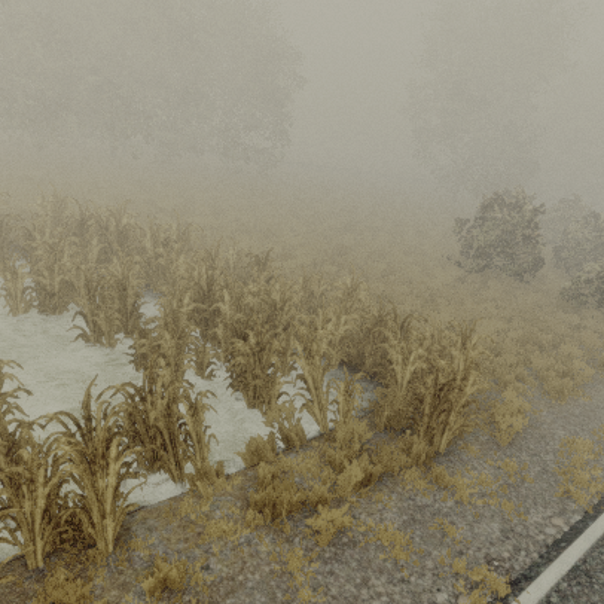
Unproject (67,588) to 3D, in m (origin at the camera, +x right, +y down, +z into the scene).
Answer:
(-2.08, 2.55, 4.23)

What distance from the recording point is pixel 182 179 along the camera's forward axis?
3223 cm

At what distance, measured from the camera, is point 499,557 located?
594cm

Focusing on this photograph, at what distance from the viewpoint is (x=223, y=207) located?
2471 centimetres

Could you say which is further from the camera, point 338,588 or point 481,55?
point 481,55

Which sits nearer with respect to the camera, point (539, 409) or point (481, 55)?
point (539, 409)

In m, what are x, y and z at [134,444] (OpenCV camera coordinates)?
(-2.53, 2.16, 7.24)

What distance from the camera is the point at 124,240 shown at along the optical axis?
13157 millimetres

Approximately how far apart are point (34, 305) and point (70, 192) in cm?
1238

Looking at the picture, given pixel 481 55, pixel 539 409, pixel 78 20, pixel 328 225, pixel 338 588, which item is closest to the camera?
pixel 338 588

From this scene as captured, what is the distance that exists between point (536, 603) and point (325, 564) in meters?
2.39

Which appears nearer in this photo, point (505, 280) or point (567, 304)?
point (567, 304)

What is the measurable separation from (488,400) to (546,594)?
15.9ft

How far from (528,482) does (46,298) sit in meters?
10.3

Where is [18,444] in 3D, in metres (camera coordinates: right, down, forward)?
(-3.45, 1.74, 5.85)

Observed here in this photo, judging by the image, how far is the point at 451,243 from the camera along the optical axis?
991 inches

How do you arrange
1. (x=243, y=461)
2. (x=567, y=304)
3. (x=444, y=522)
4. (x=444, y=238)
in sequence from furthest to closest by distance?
(x=444, y=238), (x=567, y=304), (x=243, y=461), (x=444, y=522)

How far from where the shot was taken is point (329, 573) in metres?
5.35

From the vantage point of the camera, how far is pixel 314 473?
6.78 meters
